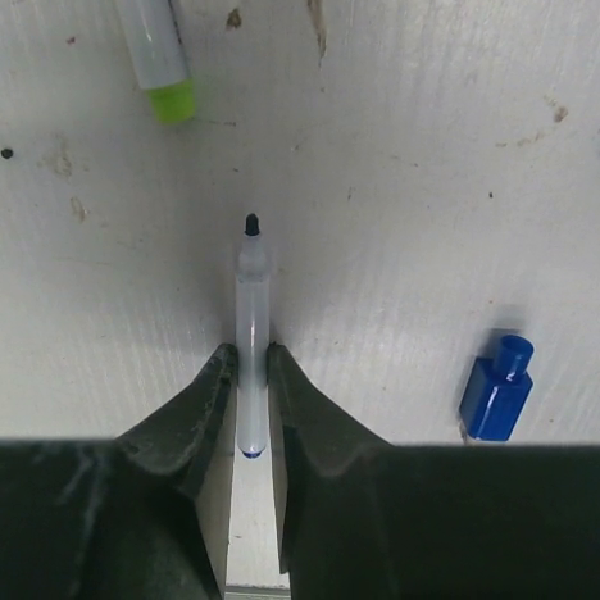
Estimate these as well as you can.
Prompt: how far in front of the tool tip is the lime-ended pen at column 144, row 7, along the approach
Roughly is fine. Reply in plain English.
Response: About 2 cm along the axis.

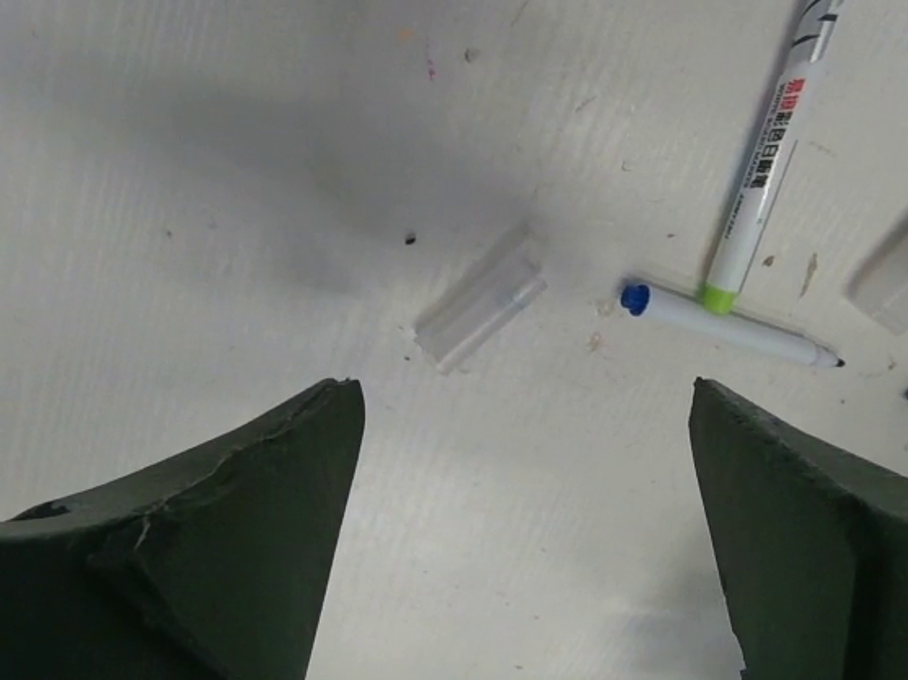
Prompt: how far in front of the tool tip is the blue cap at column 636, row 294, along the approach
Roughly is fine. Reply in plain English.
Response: About 4 cm along the axis.

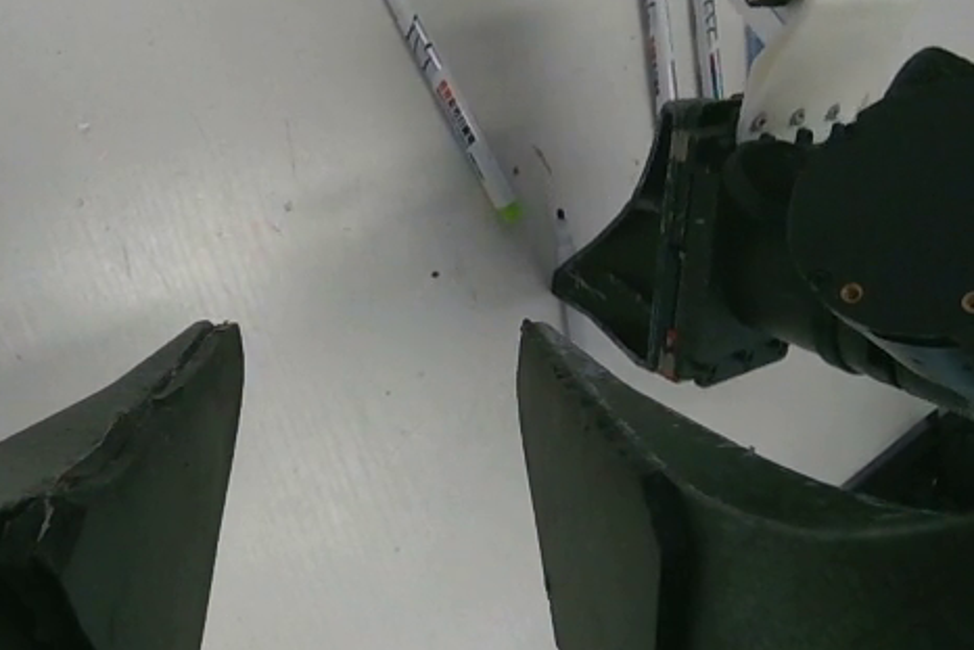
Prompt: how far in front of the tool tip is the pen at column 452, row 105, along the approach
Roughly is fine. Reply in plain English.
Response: About 19 cm along the axis.

